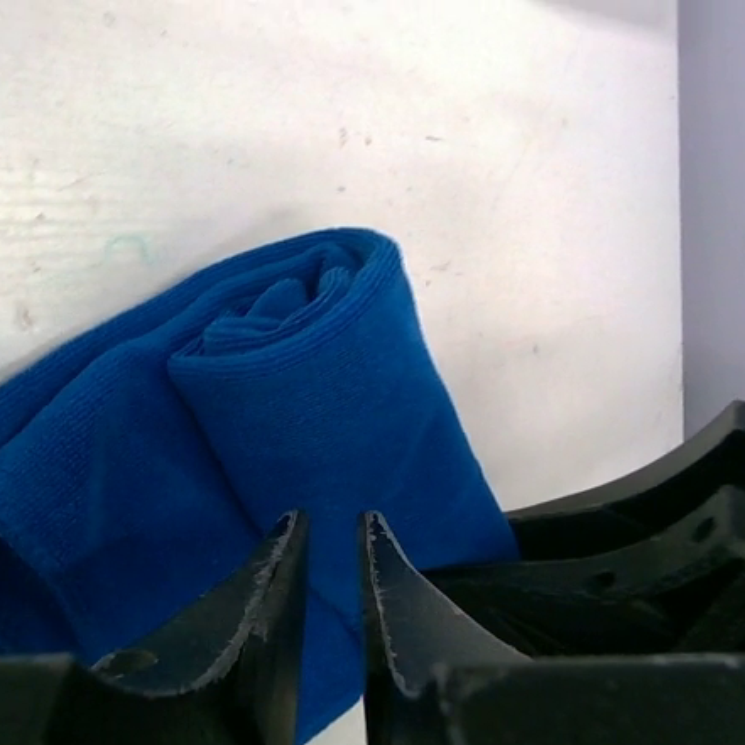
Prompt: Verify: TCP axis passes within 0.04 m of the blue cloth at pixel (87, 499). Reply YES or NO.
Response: NO.

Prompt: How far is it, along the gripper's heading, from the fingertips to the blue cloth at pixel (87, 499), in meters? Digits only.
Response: 0.013

